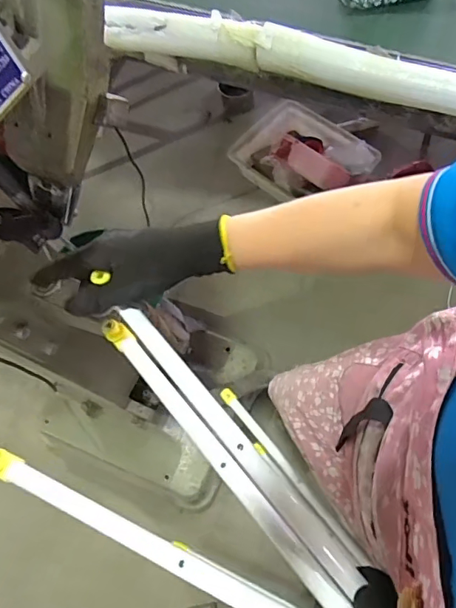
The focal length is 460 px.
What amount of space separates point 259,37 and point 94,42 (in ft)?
2.170

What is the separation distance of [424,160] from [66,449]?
4.746 feet

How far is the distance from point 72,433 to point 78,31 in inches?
53.15

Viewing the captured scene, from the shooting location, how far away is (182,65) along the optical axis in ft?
3.126

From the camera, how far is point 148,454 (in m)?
1.320

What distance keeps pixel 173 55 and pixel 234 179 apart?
0.917 meters

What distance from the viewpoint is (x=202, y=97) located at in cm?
201.8

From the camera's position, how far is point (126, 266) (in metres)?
0.429

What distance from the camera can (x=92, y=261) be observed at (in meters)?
0.432

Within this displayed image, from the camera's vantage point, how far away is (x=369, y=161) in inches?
67.23

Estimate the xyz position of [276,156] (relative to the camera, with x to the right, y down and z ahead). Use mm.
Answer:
(193, -538, 1657)

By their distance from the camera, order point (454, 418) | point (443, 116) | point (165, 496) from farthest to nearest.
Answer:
1. point (165, 496)
2. point (443, 116)
3. point (454, 418)

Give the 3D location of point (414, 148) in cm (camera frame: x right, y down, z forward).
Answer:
(78.0, -64.1, 177.1)

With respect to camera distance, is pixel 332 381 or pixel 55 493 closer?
pixel 55 493

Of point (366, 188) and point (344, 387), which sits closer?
point (366, 188)

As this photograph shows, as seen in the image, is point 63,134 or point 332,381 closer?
point 63,134

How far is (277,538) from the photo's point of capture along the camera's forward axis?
0.361 m

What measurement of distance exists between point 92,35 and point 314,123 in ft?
5.655

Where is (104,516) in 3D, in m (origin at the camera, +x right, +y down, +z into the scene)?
(-0.092, 0.168, 0.402)

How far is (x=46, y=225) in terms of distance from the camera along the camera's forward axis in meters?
0.367

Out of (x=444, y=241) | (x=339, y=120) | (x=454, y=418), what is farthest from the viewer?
(x=339, y=120)

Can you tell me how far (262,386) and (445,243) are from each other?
3.375 feet

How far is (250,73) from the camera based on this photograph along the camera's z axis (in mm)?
902
